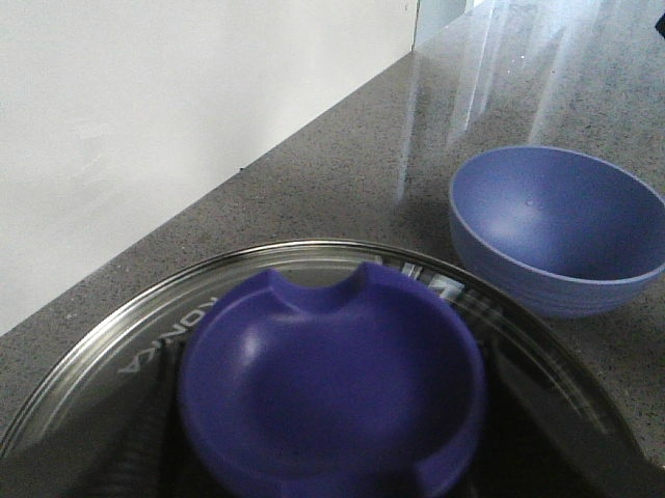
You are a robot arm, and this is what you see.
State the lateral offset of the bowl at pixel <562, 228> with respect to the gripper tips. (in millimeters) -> From here, 183 millimetres to the right.
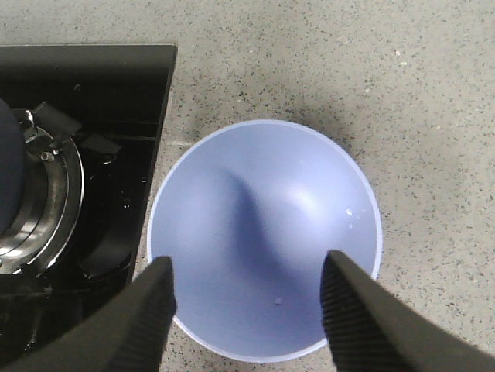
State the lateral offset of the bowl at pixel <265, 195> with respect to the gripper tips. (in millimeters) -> From here, 14 millimetres to the right.
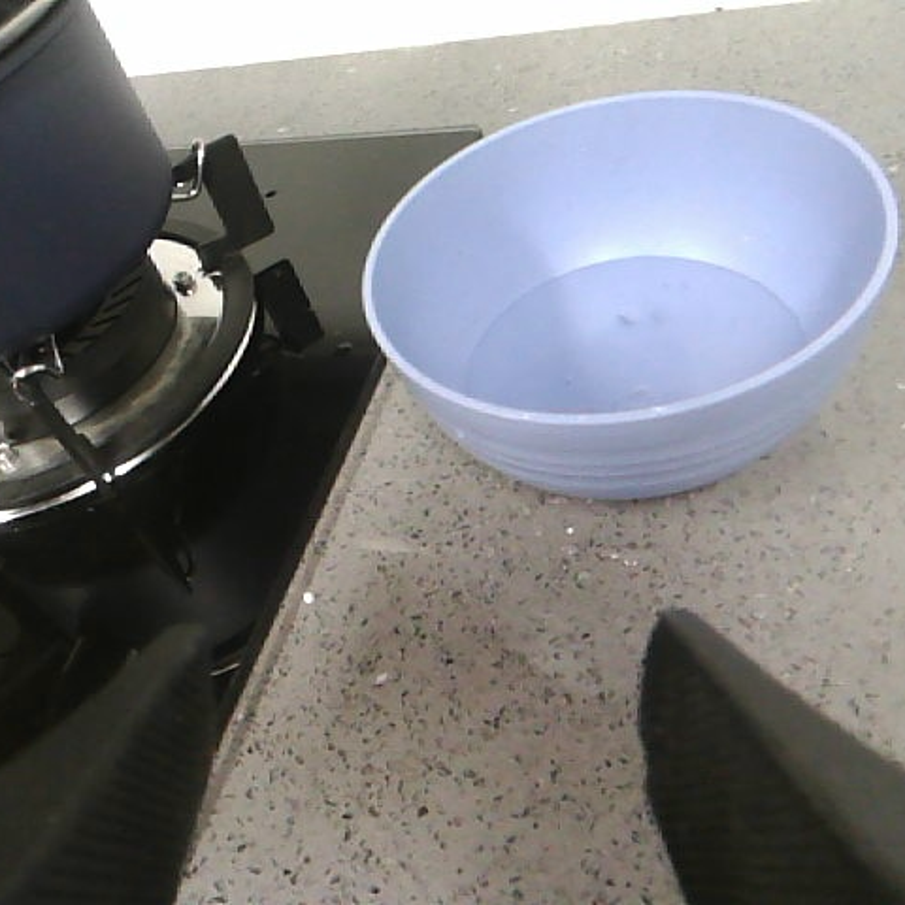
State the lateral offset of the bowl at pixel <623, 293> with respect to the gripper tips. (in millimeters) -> From here, 69 millimetres to the right.
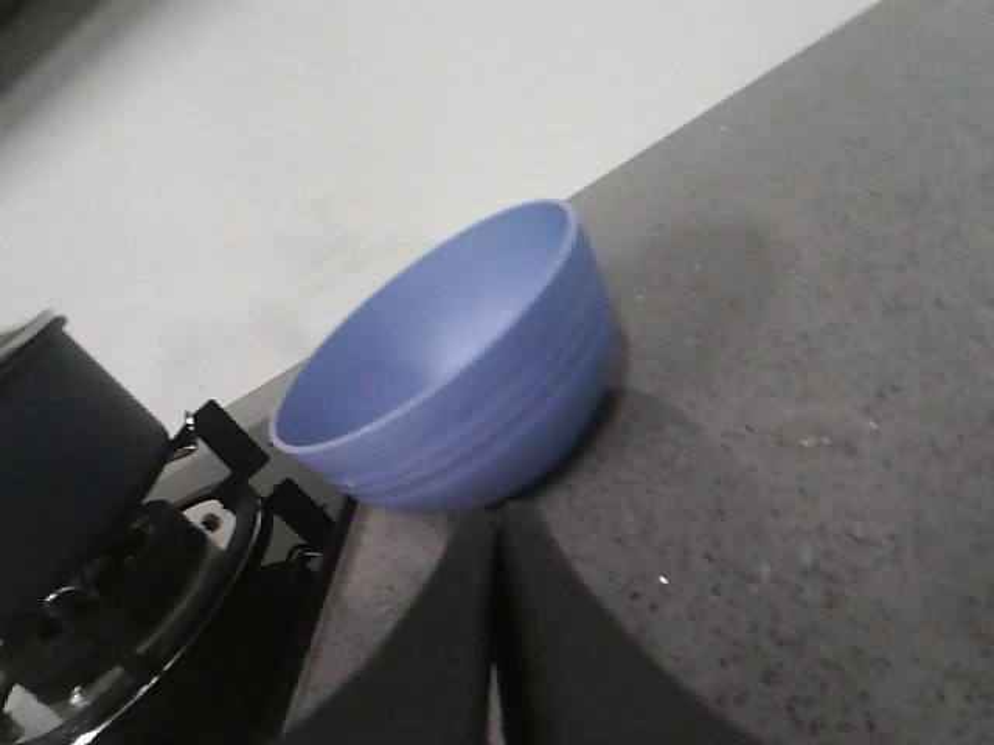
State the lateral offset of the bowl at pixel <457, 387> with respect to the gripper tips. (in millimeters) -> From here, 13 millimetres to the left.
